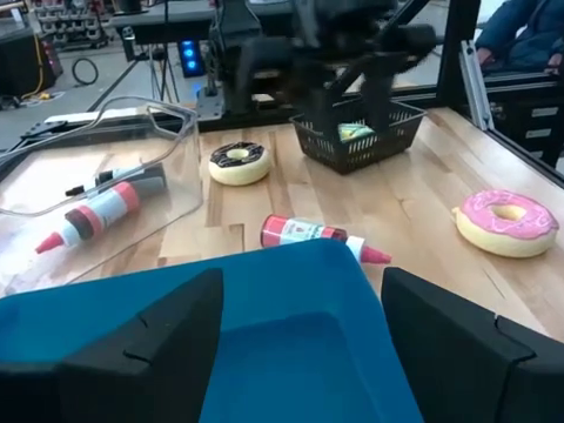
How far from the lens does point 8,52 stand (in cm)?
357.6

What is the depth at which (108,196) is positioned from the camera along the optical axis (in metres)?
0.353

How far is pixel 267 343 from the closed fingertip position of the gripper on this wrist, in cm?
19.7

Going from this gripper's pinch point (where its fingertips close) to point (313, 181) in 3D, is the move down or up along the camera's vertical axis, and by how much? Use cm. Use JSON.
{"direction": "up", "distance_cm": 5.8}

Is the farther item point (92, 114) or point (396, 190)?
point (92, 114)

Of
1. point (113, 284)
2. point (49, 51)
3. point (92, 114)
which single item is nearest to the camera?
point (113, 284)

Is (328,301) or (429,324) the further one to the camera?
(328,301)

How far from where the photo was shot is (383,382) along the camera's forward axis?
242mm

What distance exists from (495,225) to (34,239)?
1.333 ft

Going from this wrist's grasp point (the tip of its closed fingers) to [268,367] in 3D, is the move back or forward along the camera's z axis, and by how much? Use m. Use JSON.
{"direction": "forward", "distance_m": 0.163}

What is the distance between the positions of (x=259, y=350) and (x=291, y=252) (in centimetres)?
7.8

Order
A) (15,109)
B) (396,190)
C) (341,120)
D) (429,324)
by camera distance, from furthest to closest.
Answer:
(15,109) > (341,120) > (396,190) > (429,324)

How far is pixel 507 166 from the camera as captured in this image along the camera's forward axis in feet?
1.597

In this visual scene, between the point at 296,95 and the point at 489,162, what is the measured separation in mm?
297

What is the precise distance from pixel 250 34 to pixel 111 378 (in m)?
0.592

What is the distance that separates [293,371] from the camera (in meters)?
0.268

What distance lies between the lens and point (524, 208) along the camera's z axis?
36.5 centimetres

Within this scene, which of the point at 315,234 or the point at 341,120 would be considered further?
the point at 341,120

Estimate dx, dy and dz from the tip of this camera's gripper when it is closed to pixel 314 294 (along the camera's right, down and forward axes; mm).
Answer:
(19, 46, 195)

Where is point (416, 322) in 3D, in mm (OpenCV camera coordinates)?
(30, 25, 87)

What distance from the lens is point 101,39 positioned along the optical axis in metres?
4.937

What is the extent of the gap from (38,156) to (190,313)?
2.214ft

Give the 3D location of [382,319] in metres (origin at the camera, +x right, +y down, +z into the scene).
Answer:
(0.059, 0.063, 0.225)

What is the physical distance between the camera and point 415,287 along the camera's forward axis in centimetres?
9.0

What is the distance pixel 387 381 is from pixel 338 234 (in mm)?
139

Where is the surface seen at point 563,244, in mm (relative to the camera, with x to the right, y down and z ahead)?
(262, 31, 360)

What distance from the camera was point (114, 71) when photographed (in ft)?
14.838
